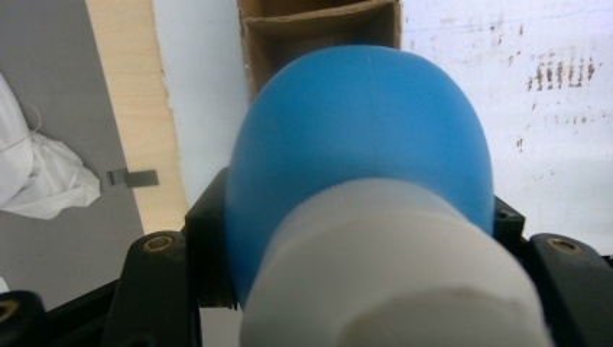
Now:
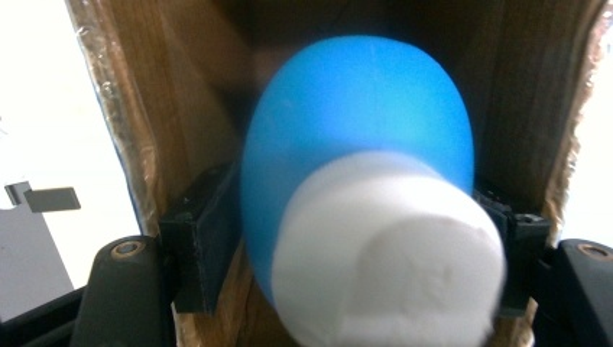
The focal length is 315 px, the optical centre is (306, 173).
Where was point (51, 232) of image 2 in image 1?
[137, 202]
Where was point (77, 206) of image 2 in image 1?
[157, 183]
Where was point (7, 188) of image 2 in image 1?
[108, 174]
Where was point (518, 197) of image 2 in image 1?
on the gripper
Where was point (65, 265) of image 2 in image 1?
[144, 227]
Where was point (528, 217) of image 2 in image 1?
on the gripper
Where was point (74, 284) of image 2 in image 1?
hidden
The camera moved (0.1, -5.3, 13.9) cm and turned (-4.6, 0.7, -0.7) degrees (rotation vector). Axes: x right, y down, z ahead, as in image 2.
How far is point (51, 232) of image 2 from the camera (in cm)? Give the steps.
Same point in image 1: (137, 202)
Lens distortion: small
Without the rotation = (137, 202) rotated by (4.6, -0.7, 0.7) degrees = (132, 175)
Parallax in x = 132 - 51 = 81 px
Pixels from centre = 132 - 306 = -174 px
Depth = (focal length * move right - pixels from centre * move ahead) / parallax = (315 * 0.1 - (-174) * 13.9) / 81 = (31.5 - (-2418.6)) / 81 = 2450.1 / 81 = 30.2 cm
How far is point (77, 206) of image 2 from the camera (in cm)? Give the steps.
Same point in image 1: (157, 183)
Lens distortion: small
Without the rotation = (157, 183) rotated by (4.6, -0.7, 0.7) degrees = (152, 156)
Parallax in x = 152 - 77 = 75 px
Pixels from centre = 152 - 306 = -154 px
Depth = (focal length * move right - pixels from centre * move ahead) / parallax = (315 * 0.1 - (-154) * 13.9) / 75 = (31.5 - (-2140.6)) / 75 = 2172.1 / 75 = 29.0 cm
